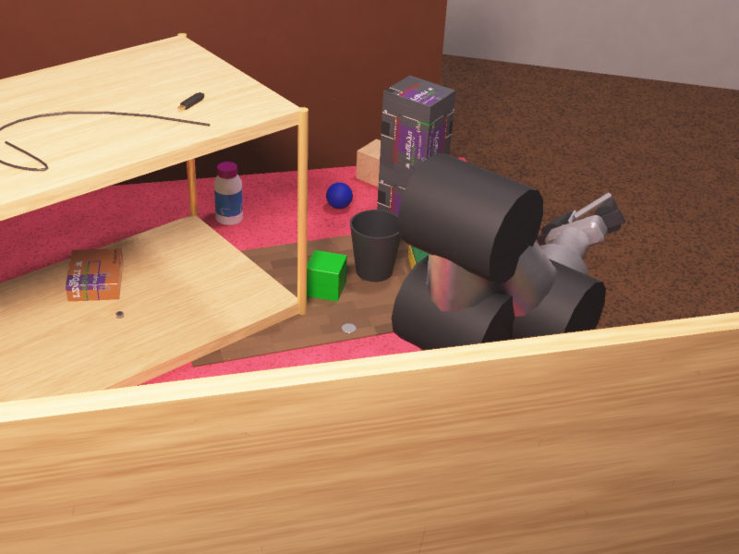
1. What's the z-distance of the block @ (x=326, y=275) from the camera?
4.6 feet.
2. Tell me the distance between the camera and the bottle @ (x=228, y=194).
5.1 feet.
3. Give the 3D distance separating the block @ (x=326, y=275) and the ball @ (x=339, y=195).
0.8 feet.
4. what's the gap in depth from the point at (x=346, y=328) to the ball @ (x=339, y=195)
0.7 feet.
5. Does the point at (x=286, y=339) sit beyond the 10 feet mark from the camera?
No.
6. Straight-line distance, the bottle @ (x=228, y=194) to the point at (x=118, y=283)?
0.8 feet.
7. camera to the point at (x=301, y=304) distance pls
4.6 feet.
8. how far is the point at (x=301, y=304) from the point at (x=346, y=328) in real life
0.2 feet.
